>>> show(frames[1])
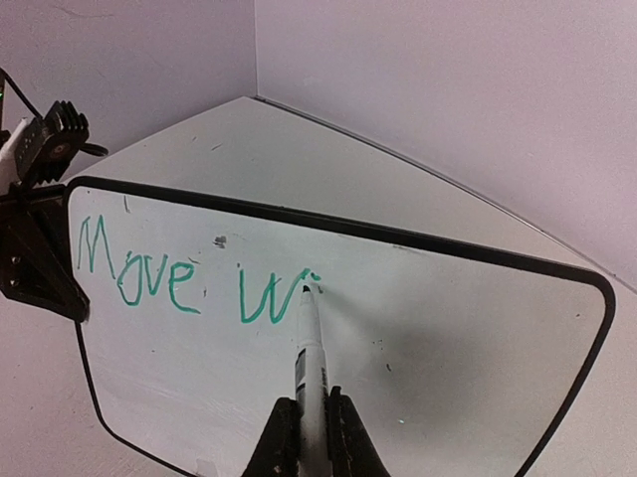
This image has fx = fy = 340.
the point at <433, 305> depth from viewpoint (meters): 0.131
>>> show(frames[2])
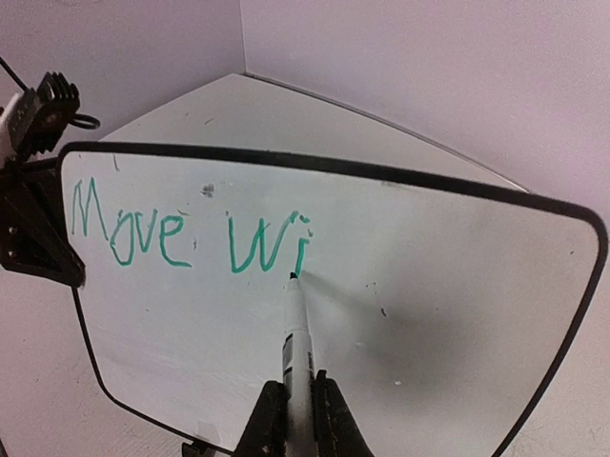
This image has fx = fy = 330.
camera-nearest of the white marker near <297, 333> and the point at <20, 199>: white marker near <297, 333>
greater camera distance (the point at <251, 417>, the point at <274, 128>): point at <274, 128>
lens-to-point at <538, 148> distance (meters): 0.402
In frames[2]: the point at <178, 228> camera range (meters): 0.150
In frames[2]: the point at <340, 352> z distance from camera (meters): 0.146
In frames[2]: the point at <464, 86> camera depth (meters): 0.441
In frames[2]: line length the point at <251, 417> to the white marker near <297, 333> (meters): 0.035
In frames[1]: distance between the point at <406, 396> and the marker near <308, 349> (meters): 0.070
